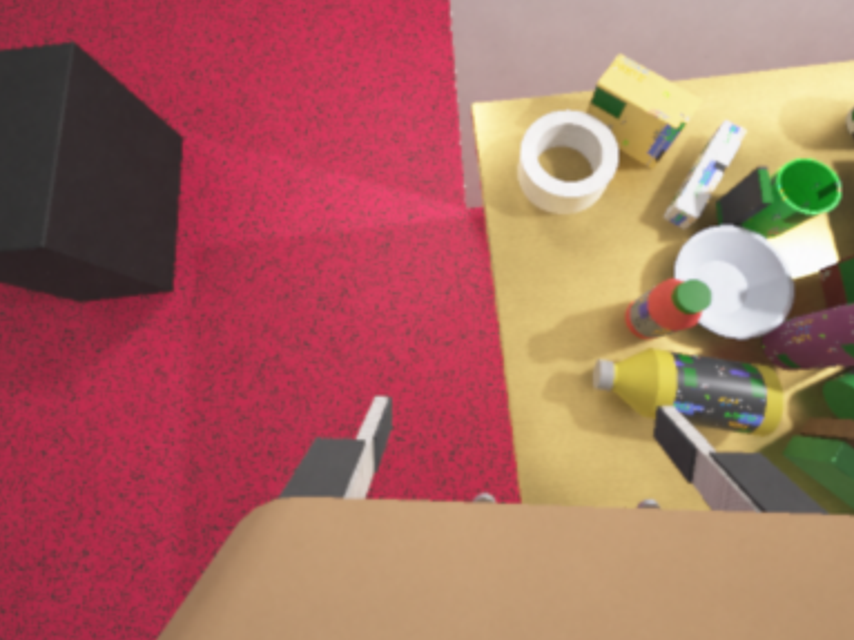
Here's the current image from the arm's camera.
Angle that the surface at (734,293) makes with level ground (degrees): 2
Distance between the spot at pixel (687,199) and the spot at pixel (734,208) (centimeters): 5.0
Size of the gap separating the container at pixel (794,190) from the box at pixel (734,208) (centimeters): 1.3
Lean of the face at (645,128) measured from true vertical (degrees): 0
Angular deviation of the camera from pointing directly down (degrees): 12
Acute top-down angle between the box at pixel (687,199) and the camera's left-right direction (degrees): 56
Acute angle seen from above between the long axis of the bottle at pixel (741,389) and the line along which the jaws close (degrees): 7
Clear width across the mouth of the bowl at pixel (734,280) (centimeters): 11.3
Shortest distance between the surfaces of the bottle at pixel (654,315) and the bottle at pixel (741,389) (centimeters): 1.5
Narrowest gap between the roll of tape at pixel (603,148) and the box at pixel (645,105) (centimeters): 1.5
